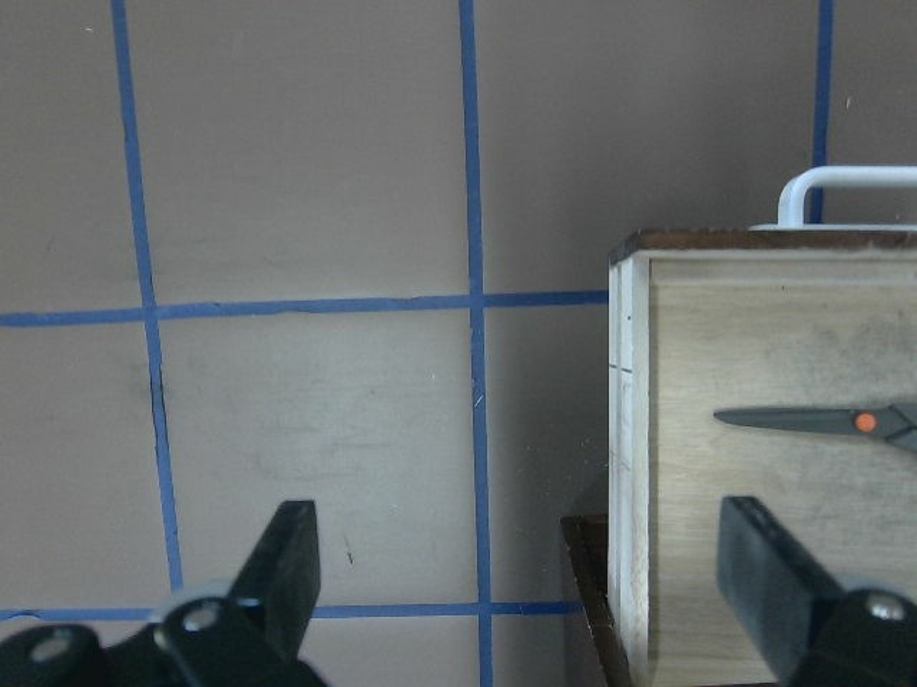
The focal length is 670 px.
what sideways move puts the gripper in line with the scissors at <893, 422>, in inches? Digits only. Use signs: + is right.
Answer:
8.5
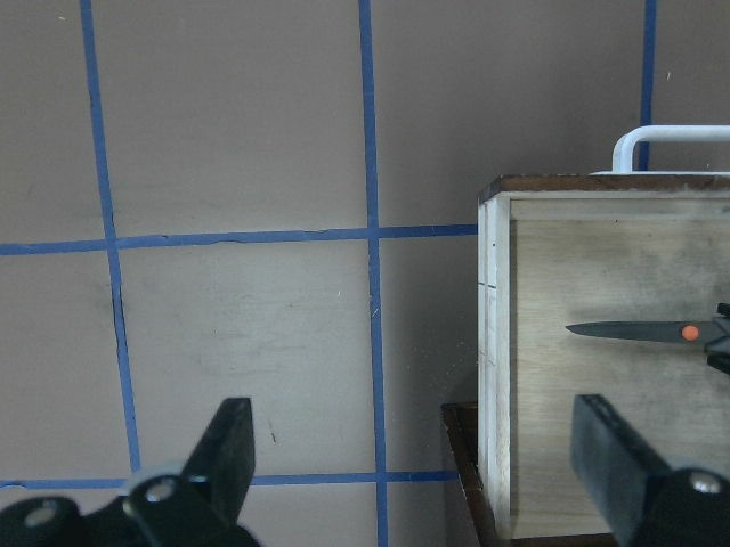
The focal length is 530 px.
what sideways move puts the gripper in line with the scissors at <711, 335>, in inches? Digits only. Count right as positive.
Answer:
8.4
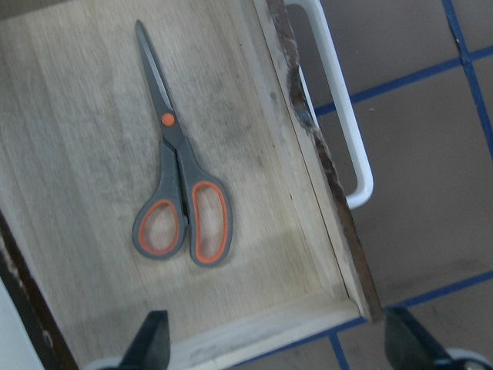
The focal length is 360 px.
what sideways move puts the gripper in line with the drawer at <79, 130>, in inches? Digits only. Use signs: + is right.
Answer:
-5.6
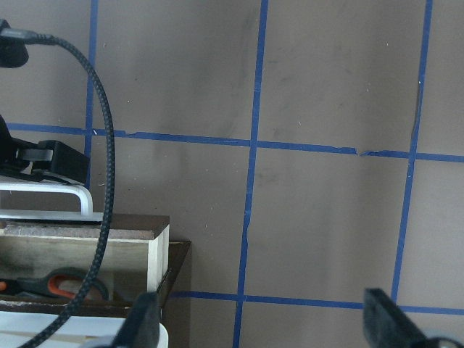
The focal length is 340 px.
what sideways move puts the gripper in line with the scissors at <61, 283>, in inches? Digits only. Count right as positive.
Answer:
-8.3
